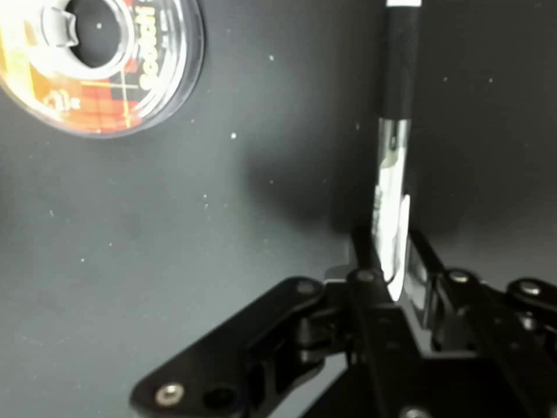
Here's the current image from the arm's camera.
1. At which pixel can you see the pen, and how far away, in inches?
(x=394, y=139), 5.8in
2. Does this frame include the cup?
no
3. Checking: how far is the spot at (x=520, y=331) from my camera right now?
3.6in
